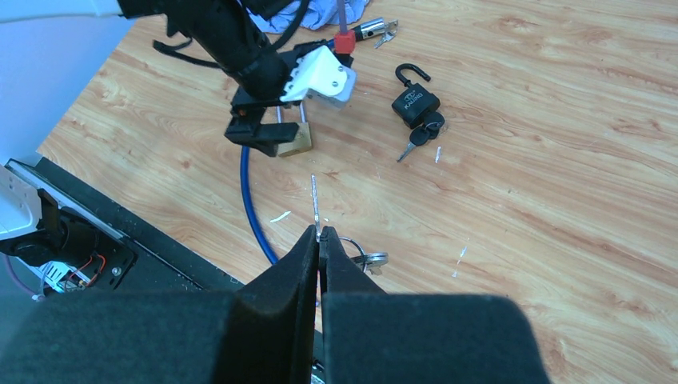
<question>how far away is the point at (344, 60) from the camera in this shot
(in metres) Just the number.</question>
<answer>0.358</answer>
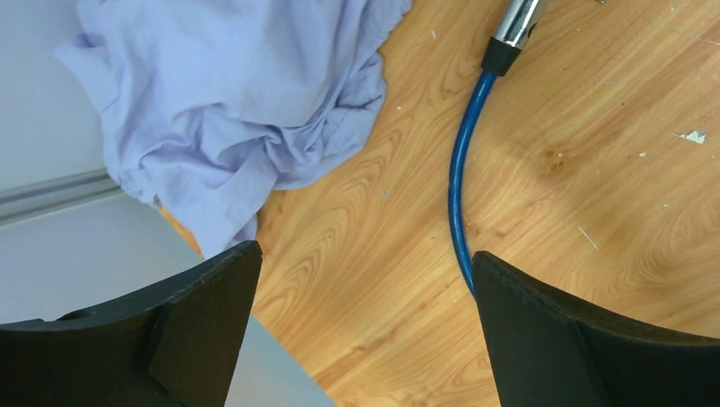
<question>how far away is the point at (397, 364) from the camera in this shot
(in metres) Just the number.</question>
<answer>0.420</answer>
